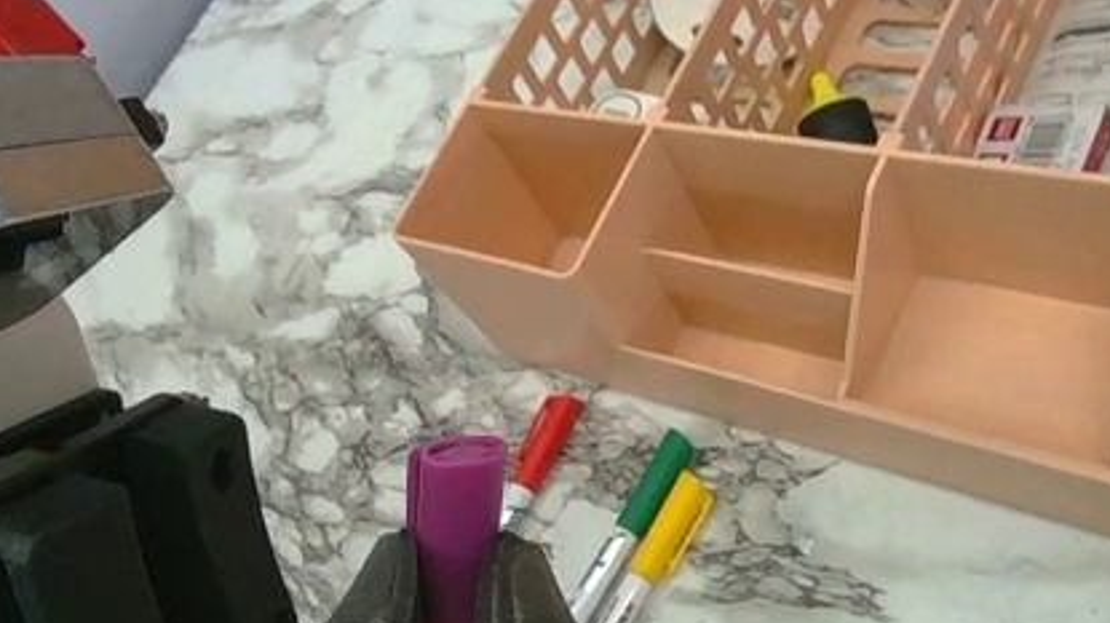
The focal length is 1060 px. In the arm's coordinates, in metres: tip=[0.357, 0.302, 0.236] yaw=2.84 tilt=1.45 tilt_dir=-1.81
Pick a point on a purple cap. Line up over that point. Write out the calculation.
Purple cap: at (458, 471)
Spot straight below the gripper: (459, 559)
Gap right in the image: about 0.008 m
Gap up in the image: about 0.004 m
Image right, in the arm's axes = (cos(yaw), sin(yaw)) = (cos(2.84), sin(2.84)) = (-0.955, 0.297)
Image up, in the arm's axes = (-sin(yaw), cos(yaw)) = (-0.297, -0.955)
Move = gap right * image right + gap up * image up = 0.008 * (-0.955, 0.297) + 0.004 * (-0.297, -0.955) = (-0.009, -0.001) m
Goal = tip + move = (0.357, 0.302) + (-0.009, -0.001) = (0.348, 0.301) m
Distance to move = sqrt((-0.009)^2 + (-0.001)^2) = 0.009 m
Lined up already (within 0.02 m)? 0.009 < 0.02, so yes
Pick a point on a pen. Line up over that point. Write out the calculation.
Pen: at (678, 453)
Spot straight below the gripper: (459, 559)
Gap right in the image: about -0.021 m (measured in the arm's xy plane; from this camera angle, the point appears right of the landing spot)
Gap up in the image: about 0.129 m
Image right, in the arm's axes = (cos(yaw), sin(yaw)) = (cos(2.84), sin(2.84)) = (-0.955, 0.297)
Image up, in the arm's axes = (-sin(yaw), cos(yaw)) = (-0.297, -0.955)
Move = gap right * image right + gap up * image up = -0.021 * (-0.955, 0.297) + 0.129 * (-0.297, -0.955) = (-0.018, -0.129) m
Goal = tip + move = (0.357, 0.302) + (-0.018, -0.129) = (0.339, 0.173) m
Distance to move = sqrt((-0.018)^2 + (-0.129)^2) = 0.130 m
Lined up already (within 0.02 m)? 0.130 >= 0.02, so no
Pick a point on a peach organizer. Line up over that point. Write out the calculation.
Peach organizer: at (1095, 351)
Spot straight below the gripper: (459, 559)
Gap right in the image: about 0.114 m
Gap up in the image: about 0.119 m
Image right, in the arm's axes = (cos(yaw), sin(yaw)) = (cos(2.84), sin(2.84)) = (-0.955, 0.297)
Image up, in the arm's axes = (-sin(yaw), cos(yaw)) = (-0.297, -0.955)
Move = gap right * image right + gap up * image up = 0.114 * (-0.955, 0.297) + 0.119 * (-0.297, -0.955) = (-0.144, -0.080) m
Goal = tip + move = (0.357, 0.302) + (-0.144, -0.080) = (0.213, 0.222) m
Distance to move = sqrt((-0.144)^2 + (-0.080)^2) = 0.165 m
Lined up already (within 0.02 m)? 0.165 >= 0.02, so no
